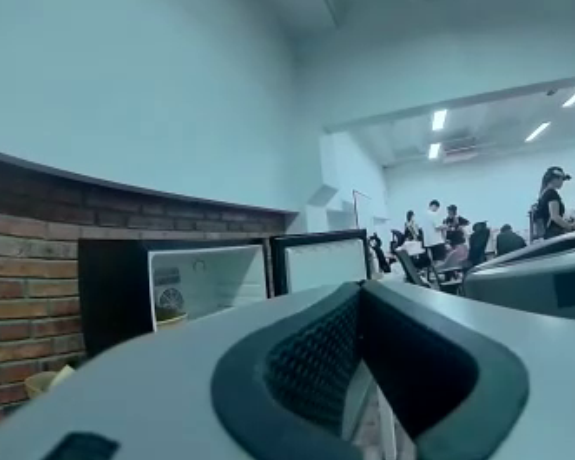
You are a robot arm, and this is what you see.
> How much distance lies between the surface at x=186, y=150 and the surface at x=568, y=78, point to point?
272 centimeters
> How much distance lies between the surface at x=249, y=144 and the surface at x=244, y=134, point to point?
7 centimeters
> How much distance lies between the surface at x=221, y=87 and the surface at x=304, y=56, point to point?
126 centimeters
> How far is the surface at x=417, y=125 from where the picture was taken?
338 centimeters
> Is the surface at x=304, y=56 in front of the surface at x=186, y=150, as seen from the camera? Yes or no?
no
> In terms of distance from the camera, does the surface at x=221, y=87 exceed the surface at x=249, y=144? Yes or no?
no
